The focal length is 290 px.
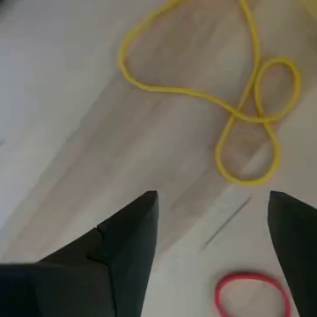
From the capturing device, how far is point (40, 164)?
14.8cm

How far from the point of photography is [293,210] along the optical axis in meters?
0.083

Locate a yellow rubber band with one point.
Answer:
[237, 98]

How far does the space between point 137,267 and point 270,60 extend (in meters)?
0.102

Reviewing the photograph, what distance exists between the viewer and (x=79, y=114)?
143mm

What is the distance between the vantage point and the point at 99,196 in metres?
0.144

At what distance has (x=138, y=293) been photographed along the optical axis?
8.2 cm

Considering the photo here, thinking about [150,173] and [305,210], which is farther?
[150,173]

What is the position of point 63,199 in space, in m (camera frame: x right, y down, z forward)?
(-0.046, 0.020, 0.147)

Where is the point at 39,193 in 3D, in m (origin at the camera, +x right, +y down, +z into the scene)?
(-0.059, 0.017, 0.150)

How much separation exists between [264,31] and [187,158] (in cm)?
6.8

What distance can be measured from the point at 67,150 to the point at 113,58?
0.049 metres

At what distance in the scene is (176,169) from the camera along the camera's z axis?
136mm

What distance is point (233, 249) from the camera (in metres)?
0.133

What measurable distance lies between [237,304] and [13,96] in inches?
5.88

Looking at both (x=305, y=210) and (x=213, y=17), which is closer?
(x=305, y=210)

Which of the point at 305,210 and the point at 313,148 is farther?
the point at 313,148

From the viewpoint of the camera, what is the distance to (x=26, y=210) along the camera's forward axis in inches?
5.97
